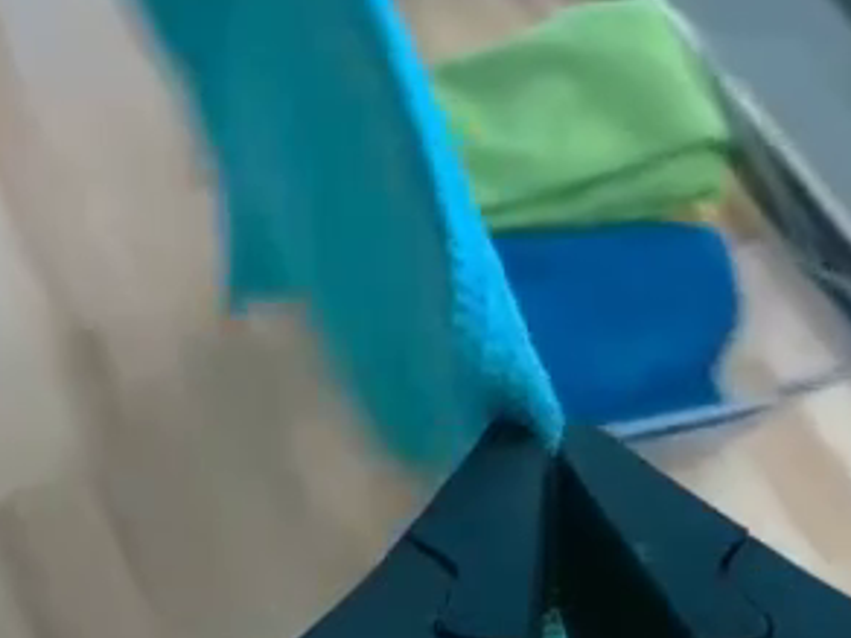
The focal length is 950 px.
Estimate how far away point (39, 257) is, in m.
0.454
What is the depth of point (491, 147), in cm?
42.9
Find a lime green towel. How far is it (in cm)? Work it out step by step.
Pixel: (581, 106)
Edges: (550, 22), (621, 219)
Span in pixels = sqrt((621 - 550)^2 + (219 - 22)^2) = 209 px
Actual span ≈ 10.1 cm
Distance = focal length * actual span / span in pixels = 950 * 10.1 / 209 = 45.9 cm
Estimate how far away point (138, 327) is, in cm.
44.5
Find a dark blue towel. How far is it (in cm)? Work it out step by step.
Pixel: (628, 292)
Edges: (614, 224), (627, 419)
Span in pixels = sqrt((627 - 614)^2 + (419 - 224)^2) = 195 px
Actual span ≈ 9.3 cm
Distance = focal length * actual span / span in pixels = 950 * 9.3 / 195 = 45.3 cm
